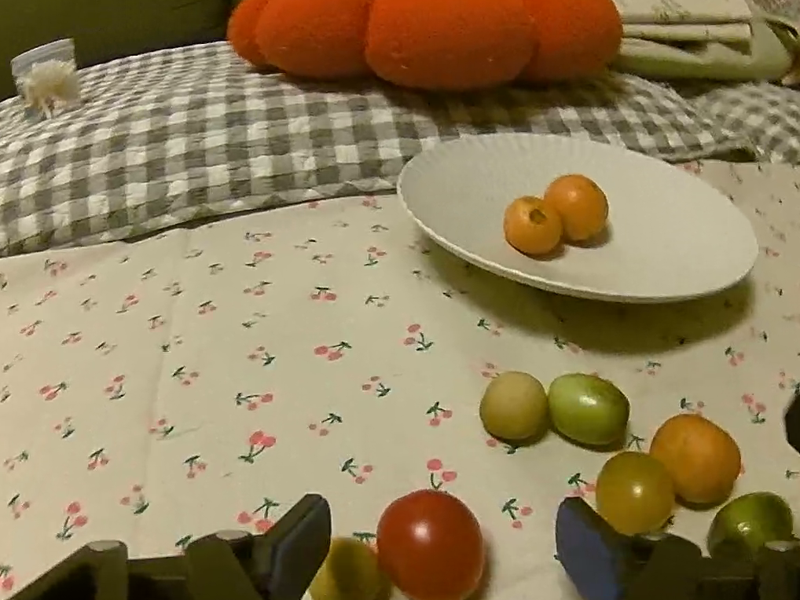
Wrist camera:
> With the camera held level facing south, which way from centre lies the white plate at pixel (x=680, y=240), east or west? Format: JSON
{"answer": "west"}
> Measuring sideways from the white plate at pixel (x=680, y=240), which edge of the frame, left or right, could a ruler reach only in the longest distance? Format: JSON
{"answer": "left"}
